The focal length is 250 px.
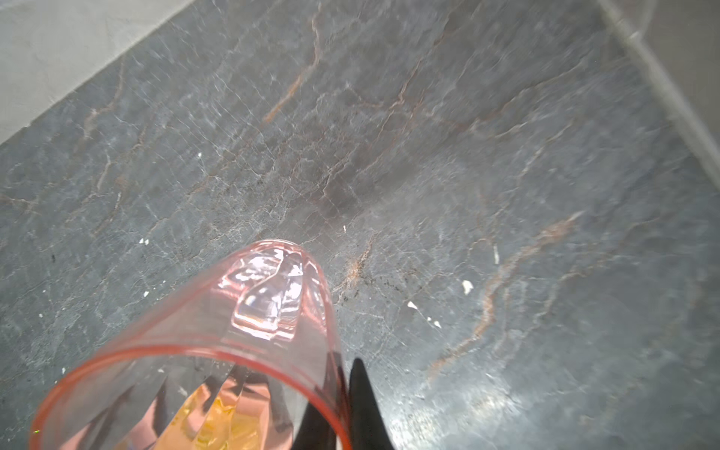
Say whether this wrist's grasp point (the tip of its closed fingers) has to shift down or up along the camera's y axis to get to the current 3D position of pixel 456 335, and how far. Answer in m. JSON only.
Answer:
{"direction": "down", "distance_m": 0.035}

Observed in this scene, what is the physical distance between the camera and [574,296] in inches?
7.63

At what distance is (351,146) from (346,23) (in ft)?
0.384

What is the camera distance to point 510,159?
21.0cm

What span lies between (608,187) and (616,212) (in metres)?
0.019

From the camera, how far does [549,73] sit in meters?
0.208

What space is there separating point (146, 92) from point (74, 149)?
4.61 inches

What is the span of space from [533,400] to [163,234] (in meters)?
0.370

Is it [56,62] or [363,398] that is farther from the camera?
[56,62]

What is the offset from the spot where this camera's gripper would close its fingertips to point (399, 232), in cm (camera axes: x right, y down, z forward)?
(5.0, -4.5, 12.9)

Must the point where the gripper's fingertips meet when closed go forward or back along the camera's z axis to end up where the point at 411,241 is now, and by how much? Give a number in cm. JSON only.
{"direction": "forward", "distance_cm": 12.7}

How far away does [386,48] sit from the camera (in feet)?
0.781

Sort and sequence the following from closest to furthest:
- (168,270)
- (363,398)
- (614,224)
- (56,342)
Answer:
(363,398) → (614,224) → (168,270) → (56,342)

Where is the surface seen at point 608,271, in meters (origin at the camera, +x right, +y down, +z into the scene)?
(0.201, 0.032, 0.190)

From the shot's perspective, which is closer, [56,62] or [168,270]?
[168,270]

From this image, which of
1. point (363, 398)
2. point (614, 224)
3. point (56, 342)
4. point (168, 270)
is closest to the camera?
point (363, 398)

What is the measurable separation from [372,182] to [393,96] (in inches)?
3.04

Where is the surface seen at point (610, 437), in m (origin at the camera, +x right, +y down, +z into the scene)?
(0.194, 0.144, 0.183)

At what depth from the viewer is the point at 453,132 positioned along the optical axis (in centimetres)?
22.0

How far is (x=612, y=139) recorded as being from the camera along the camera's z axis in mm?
196

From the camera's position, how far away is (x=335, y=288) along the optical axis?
231mm

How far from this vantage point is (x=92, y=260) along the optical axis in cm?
29.1

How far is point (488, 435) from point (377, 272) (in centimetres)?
14.6

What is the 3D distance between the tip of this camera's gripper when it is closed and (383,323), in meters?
0.135

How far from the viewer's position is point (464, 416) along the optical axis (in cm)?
20.3

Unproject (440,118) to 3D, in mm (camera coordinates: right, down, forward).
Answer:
(85, -89, 224)

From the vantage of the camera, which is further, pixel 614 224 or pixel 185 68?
pixel 185 68
